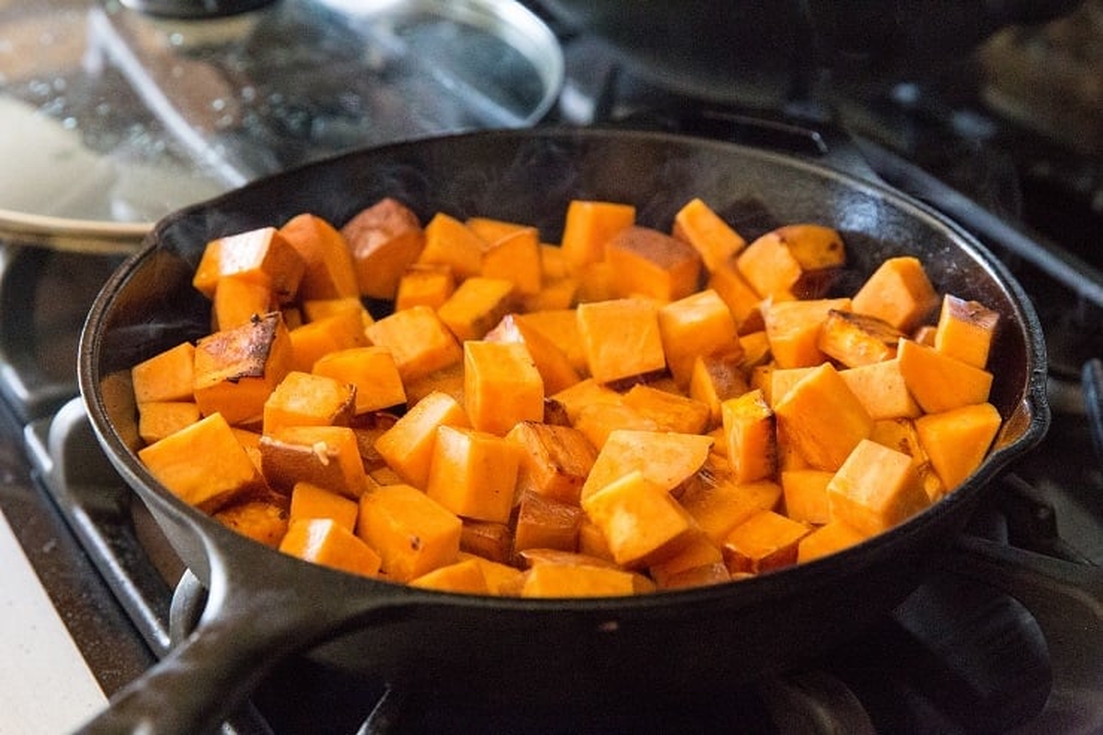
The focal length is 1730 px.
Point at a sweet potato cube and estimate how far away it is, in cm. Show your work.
Location: (203, 464)
Edges: (139, 450), (263, 479)
Apparent span = √((263 − 139)² + (479 − 450)²) = 127 px
Physical span ≈ 4.0 cm
Distance from the camera = focal length × physical span ÷ apparent span = 1730 × 4.0 ÷ 127 = 54.5 cm
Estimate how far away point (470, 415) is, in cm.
60.3
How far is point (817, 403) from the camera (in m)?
0.575
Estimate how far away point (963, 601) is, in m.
0.615
